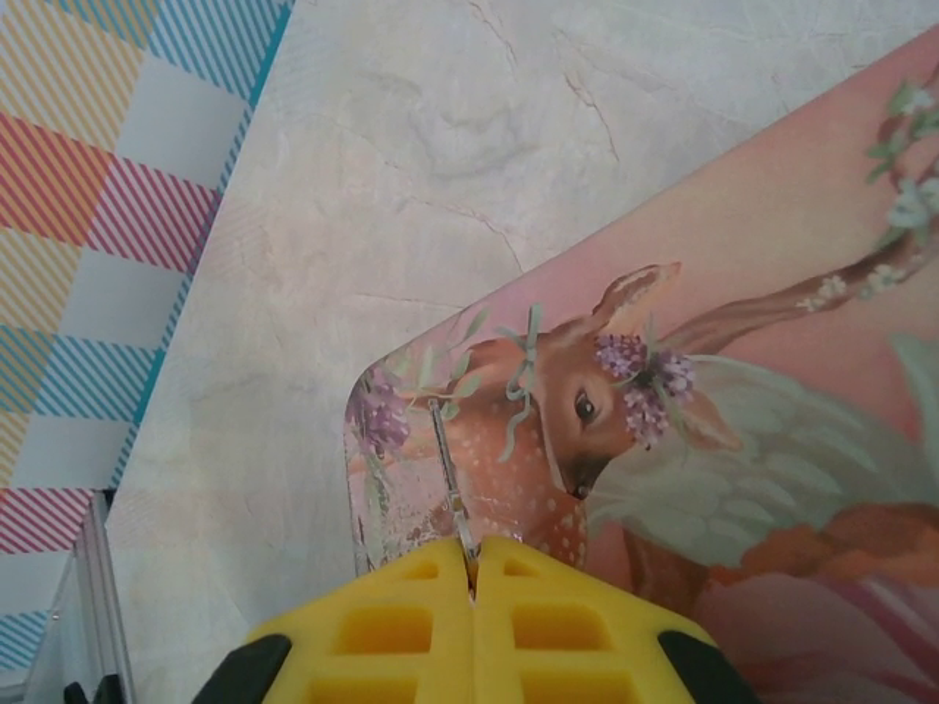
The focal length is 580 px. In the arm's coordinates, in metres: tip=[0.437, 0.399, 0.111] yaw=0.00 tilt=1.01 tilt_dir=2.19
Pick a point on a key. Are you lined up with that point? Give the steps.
Key: at (452, 477)
Where the gripper would land, going straight down: (505, 569)
Gap right in the image ≈ -0.012 m
Gap up in the image ≈ 0.016 m
Image right, in the arm's axes = (cos(yaw), sin(yaw)) = (cos(0.00), sin(0.00)) = (1.000, 0.000)
Image up, in the arm's axes = (-sin(yaw), cos(yaw)) = (0.000, 1.000)
Move = gap right × image right + gap up × image up = -0.012 × (1.000, 0.000) + 0.016 × (0.000, 1.000) = (-0.012, 0.016) m
New position = tip + move = (0.437, 0.399) + (-0.012, 0.016) = (0.425, 0.415) m
Length of the move = √((-0.012)² + 0.016²) = 0.02000 m
Lined up (within 0.02 m)? 0.02000 ≥ 0.02, so no
